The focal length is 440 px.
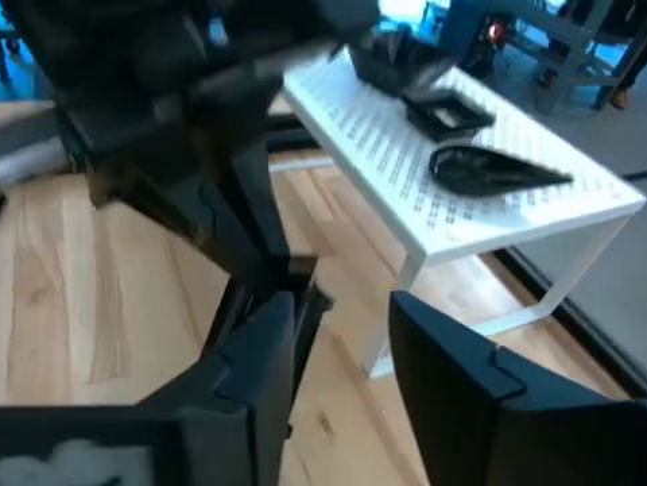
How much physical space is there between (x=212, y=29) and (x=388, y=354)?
31.5 cm

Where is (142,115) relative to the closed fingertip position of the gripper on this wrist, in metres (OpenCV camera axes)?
(-0.064, -0.057, 0.025)

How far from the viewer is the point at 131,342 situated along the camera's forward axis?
0.359 metres

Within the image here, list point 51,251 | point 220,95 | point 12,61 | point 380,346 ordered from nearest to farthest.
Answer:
point 220,95, point 380,346, point 51,251, point 12,61

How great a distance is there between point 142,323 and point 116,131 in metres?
0.283

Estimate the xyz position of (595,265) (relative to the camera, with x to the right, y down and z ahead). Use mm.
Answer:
(1188, 97, 1944)

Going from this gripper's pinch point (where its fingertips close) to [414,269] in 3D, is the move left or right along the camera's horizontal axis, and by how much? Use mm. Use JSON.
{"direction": "right", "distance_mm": 51}

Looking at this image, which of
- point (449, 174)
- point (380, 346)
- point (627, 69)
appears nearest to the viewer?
point (449, 174)

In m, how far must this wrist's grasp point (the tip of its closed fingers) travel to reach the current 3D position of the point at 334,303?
0.321

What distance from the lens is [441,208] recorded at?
304 mm

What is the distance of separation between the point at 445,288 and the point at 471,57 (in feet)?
11.206

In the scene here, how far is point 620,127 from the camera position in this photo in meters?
3.129

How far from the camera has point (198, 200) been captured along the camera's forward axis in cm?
14.4

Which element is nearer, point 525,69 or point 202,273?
point 202,273

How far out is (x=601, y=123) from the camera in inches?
123.81

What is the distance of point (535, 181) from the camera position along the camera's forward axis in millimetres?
309

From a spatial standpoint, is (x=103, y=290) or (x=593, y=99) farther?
(x=593, y=99)

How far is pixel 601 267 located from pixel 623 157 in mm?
1259

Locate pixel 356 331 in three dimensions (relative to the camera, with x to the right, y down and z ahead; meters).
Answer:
(0.030, 0.082, 0.408)

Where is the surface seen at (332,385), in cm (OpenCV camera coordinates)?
(0.7, 11.7, 36.3)

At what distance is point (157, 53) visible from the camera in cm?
13.4

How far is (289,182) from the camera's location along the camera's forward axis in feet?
1.842

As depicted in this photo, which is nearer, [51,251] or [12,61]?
[51,251]

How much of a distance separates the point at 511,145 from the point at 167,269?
13.41 inches

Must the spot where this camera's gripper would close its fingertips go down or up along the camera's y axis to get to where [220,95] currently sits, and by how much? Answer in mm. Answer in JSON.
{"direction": "up", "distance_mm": 67}

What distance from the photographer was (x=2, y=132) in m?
0.129

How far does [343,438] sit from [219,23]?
11.54 inches
